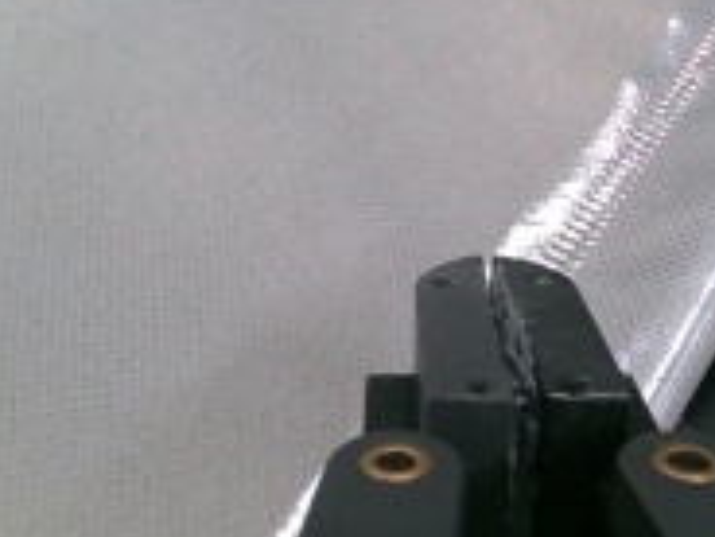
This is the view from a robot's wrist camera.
the point at (530, 161) distance to camera:
5.9 inches
the point at (52, 332) distance to camera:
4.9 inches
the point at (285, 44) distance to camera:
6.4 inches
the point at (40, 161) distance to camera:
5.6 inches
the point at (169, 114) distance to camera:
5.9 inches
the point at (336, 75) distance to camera:
6.3 inches
depth at the point at (180, 321):
5.1 inches
straight-line distance the point at (285, 44) to the point at (530, 161):
2.0 inches
